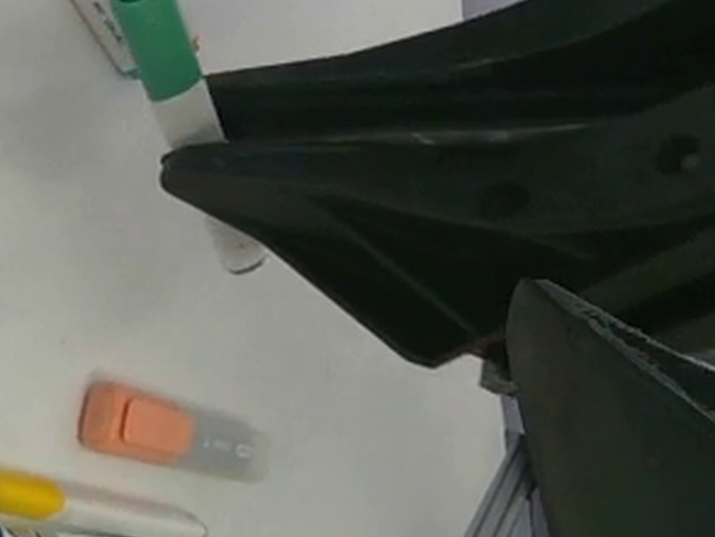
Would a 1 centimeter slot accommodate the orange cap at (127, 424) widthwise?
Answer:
No
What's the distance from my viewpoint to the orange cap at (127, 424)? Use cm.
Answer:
Roughly 32.0 centimeters
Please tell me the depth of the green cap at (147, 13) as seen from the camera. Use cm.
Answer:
Roughly 18.0 centimeters
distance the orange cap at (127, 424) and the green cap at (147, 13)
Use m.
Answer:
Roughly 0.181 meters
